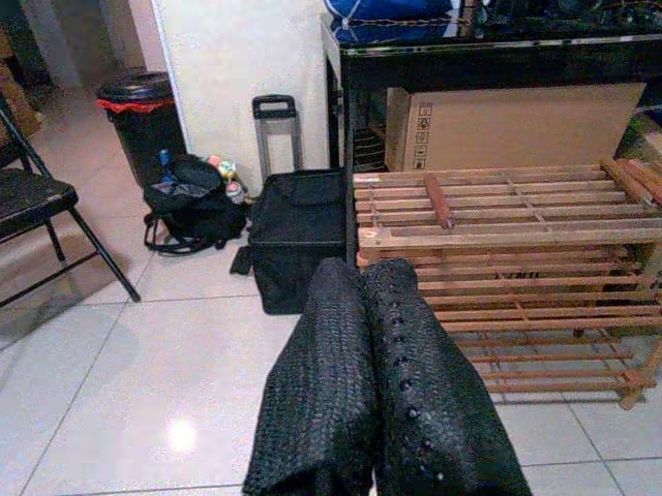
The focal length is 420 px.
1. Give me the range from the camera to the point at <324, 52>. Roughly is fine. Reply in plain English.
It's 52 inches away.
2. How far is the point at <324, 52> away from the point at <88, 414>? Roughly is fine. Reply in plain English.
~46 inches
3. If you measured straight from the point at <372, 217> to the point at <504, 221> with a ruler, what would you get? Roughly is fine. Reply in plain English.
Close to 8 inches.
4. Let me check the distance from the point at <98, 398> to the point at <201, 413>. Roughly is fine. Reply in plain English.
It's about 10 inches.
